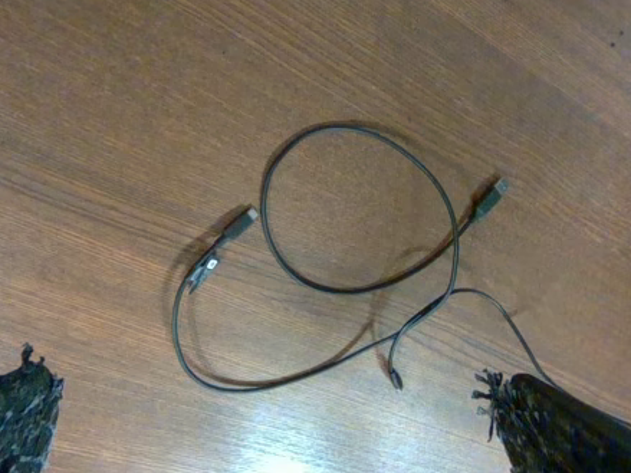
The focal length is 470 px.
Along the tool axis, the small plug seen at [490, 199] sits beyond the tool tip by 32 centimetres.
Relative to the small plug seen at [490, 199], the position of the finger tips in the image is lower.
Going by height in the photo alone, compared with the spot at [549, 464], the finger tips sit higher.
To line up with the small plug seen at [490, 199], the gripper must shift right.
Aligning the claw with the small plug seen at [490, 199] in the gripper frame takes 18 centimetres right and 9 centimetres down.
